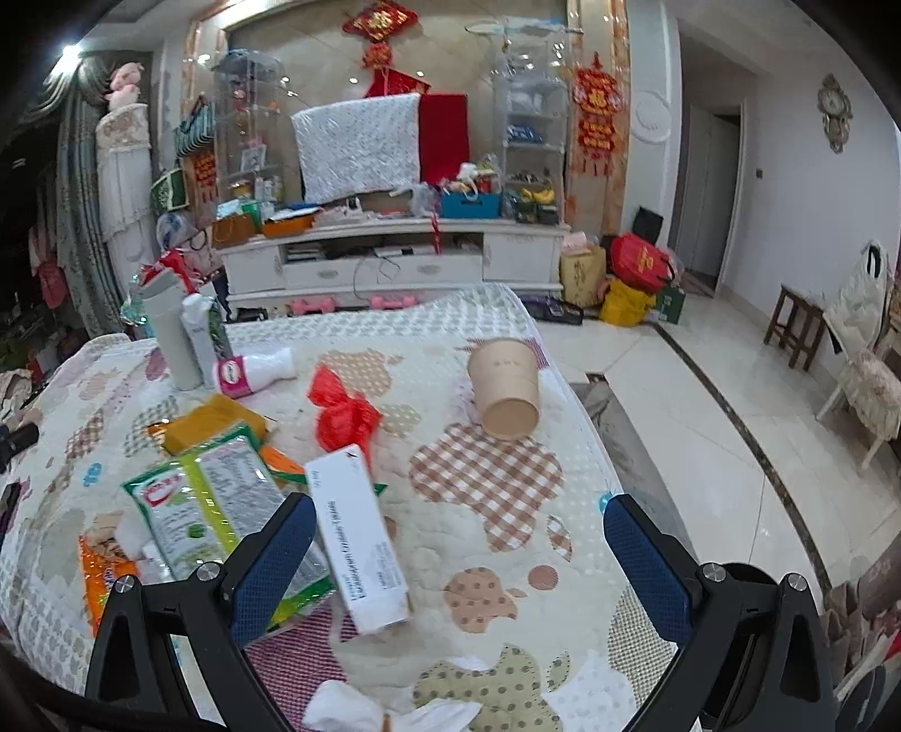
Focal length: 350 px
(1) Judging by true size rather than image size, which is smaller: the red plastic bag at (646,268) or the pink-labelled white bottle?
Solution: pink-labelled white bottle
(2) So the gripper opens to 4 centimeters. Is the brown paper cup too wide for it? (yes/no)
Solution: Yes.
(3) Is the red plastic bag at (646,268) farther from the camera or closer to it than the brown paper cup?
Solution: farther
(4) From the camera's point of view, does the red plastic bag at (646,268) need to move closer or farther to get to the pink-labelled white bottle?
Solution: closer
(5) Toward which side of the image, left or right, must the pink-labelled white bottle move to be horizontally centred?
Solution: right
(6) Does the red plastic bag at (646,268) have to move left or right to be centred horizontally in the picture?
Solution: left
